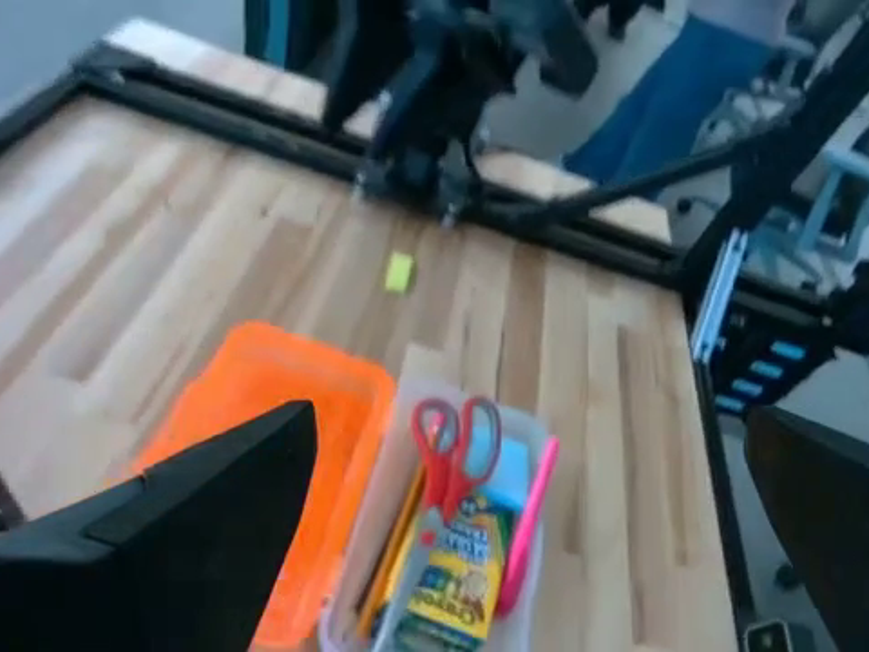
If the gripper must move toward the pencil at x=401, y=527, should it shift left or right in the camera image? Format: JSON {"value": "left"}
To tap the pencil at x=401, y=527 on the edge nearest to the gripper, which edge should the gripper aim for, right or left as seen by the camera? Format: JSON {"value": "right"}
